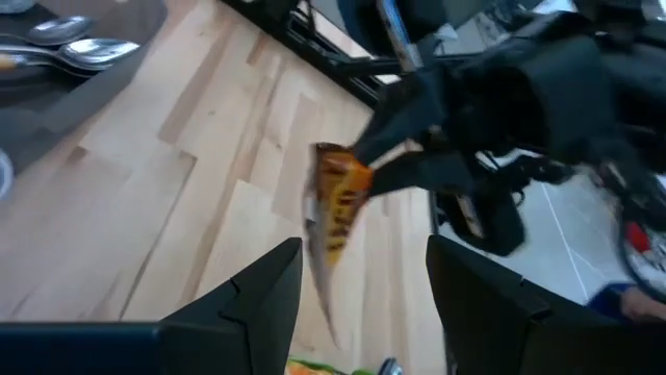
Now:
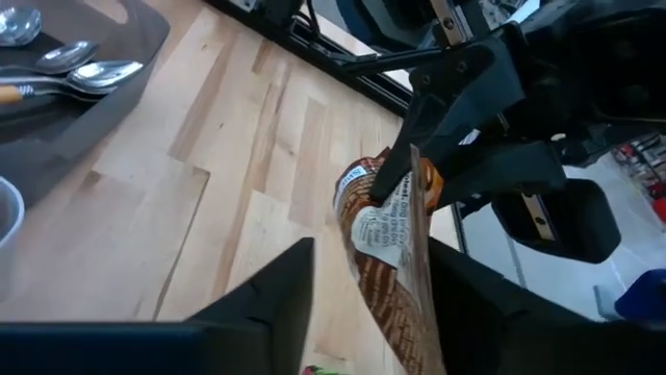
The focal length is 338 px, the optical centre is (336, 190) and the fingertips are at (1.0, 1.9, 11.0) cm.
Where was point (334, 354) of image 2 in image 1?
[304, 343]
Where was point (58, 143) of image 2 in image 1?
[46, 115]
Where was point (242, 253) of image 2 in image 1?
[223, 240]
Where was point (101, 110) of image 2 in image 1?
[92, 87]
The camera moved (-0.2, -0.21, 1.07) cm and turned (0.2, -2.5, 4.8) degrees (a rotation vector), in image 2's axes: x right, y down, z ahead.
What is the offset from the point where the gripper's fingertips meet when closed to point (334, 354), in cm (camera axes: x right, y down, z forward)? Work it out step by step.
Match in image 1: (304, 343)
Lens distortion: small
Without the rotation = (304, 343) rotated by (-0.2, 2.5, -4.8) degrees = (332, 346)
Disparity in y = 346 - 354 = -8 px, too small to triangulate
Depth by eye ≈ 30.3 cm
Right of the camera = (x - centre x) * depth / focal length = (334 - 336) * 30.3 / 338 = -0.2 cm
Down from the camera = (y - centre y) * depth / focal length = (354 - 190) * 30.3 / 338 = 14.7 cm
Offset = (right, down, depth) - fingertips = (-0.2, 14.7, 30.3) - (1.0, 1.9, 11.0) = (-1.2, 12.8, 19.3) cm
Between the fingers? no
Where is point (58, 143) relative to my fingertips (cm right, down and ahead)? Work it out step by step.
Match in image 1: (46, 115)
Lens distortion: small
Without the rotation = (46, 115) rotated by (-0.2, 2.5, -4.8) degrees = (66, 142)
Disparity in x = 66 - 58 = 8 px, too small to triangulate
Depth by eye ≈ 22.0 cm
Right of the camera ≈ -18.3 cm
Down from the camera ≈ -3.1 cm
Offset = (right, down, depth) - fingertips = (-18.3, -3.1, 22.0) - (1.0, 1.9, 11.0) = (-19.3, -5.0, 11.0) cm
Between the fingers? no
